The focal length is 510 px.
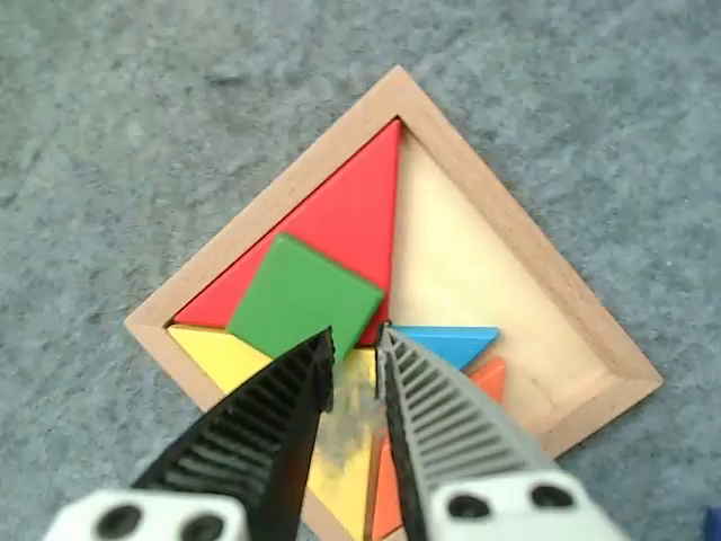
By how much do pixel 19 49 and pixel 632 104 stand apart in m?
0.189

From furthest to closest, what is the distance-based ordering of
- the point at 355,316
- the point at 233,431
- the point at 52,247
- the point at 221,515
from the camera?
the point at 52,247 → the point at 355,316 → the point at 233,431 → the point at 221,515

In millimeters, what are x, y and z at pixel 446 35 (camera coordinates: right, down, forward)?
(25, -68, 148)

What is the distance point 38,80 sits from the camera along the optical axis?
0.163 m

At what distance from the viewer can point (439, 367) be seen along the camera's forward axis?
0.108 meters

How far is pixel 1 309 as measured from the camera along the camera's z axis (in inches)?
6.99

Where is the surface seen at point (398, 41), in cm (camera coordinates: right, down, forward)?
(1.1, -6.7, 15.0)

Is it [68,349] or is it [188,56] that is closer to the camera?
[188,56]

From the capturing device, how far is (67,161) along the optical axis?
0.166 m

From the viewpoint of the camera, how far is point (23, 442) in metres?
0.186

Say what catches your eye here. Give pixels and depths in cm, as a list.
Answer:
- green square (305, 295): 15.1 cm
- yellow triangle (214, 348): 16.2 cm
- small blue triangle (444, 340): 15.5 cm
- red triangle (350, 209): 15.1 cm

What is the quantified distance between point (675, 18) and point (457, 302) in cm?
10.0

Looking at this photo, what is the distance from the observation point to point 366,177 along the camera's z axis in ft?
0.490

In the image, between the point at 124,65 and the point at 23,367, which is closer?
the point at 124,65

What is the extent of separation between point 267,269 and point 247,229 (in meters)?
0.015

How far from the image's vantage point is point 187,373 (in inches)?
6.51

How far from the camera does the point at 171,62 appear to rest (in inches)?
6.20

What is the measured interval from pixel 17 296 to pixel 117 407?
0.168ft
